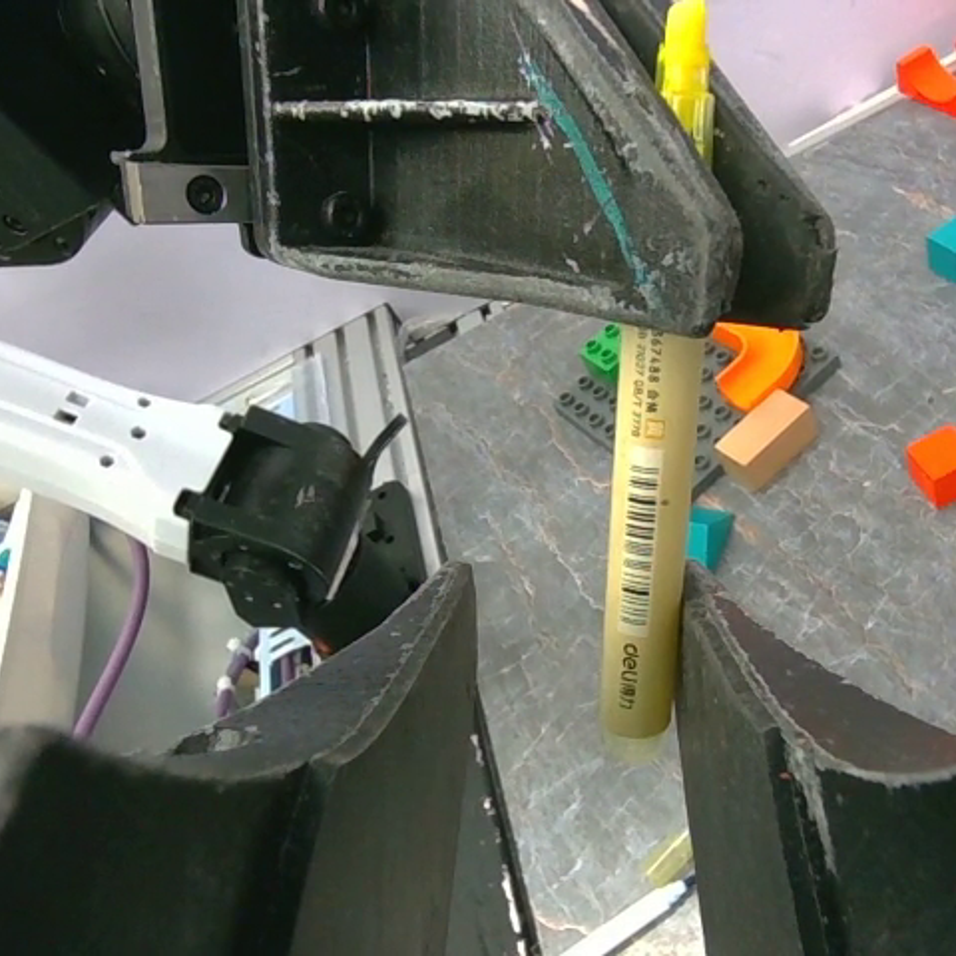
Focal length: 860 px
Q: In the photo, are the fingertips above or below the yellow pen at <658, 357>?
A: below
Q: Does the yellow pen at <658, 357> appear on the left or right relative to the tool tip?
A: right
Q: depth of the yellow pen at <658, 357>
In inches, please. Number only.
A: 4.3
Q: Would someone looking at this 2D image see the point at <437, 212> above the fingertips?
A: yes
